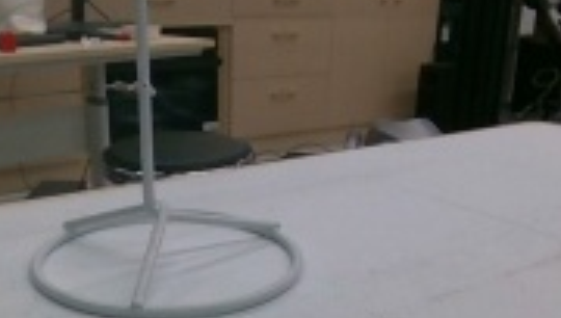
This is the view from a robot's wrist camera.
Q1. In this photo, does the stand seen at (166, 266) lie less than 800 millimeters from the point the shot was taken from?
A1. yes

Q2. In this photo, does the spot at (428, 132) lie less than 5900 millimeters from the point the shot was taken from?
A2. yes

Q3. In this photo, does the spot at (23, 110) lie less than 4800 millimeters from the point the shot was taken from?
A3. yes

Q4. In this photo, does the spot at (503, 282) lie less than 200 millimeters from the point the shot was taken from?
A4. no

